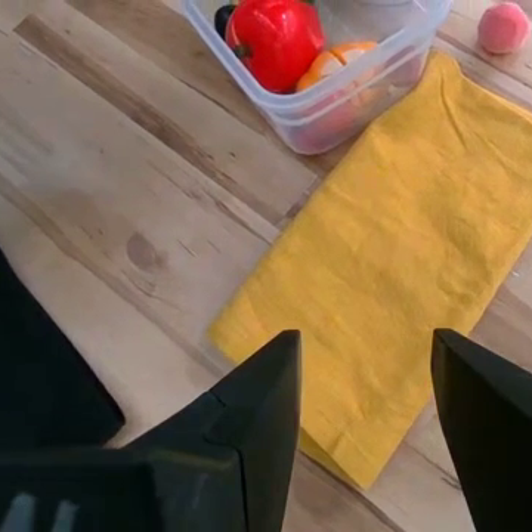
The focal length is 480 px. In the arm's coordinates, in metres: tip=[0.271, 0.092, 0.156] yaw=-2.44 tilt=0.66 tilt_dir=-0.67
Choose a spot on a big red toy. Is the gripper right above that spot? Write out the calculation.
Big red toy: at (277, 37)
Going straight down, the gripper lands at: (391, 382)
Error right in the image ≈ -0.059 m
Error up in the image ≈ 0.198 m
Image right, in the arm's axes = (cos(yaw), sin(yaw)) = (cos(-2.44), sin(-2.44)) = (-0.764, -0.645)
Image up, in the arm's axes = (-sin(yaw), cos(yaw)) = (0.645, -0.764)
Move = error right × image right + error up × image up = -0.059 × (-0.764, -0.645) + 0.198 × (0.645, -0.764) = (0.173, -0.113) m
Goal = tip + move = (0.271, 0.092) + (0.173, -0.113) = (0.444, -0.021) m
Distance to move = √(0.173² + (-0.113)²) = 0.207 m
Lined up (within 0.02 m)? 0.207 ≥ 0.02, so no
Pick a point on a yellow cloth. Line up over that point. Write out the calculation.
Yellow cloth: at (414, 244)
Going straight down, the gripper lands at: (391, 382)
Error right in the image ≈ 0.017 m
Error up in the image ≈ 0.079 m
Image right, in the arm's axes = (cos(yaw), sin(yaw)) = (cos(-2.44), sin(-2.44)) = (-0.764, -0.645)
Image up, in the arm's axes = (-sin(yaw), cos(yaw)) = (0.645, -0.764)
Move = error right × image right + error up × image up = 0.017 × (-0.764, -0.645) + 0.079 × (0.645, -0.764) = (0.038, -0.071) m
Goal = tip + move = (0.271, 0.092) + (0.038, -0.071) = (0.309, 0.021) m
Distance to move = √(0.038² + (-0.071)²) = 0.081 m
Lined up before moving (within 0.02 m)? 0.081 ≥ 0.02, so no
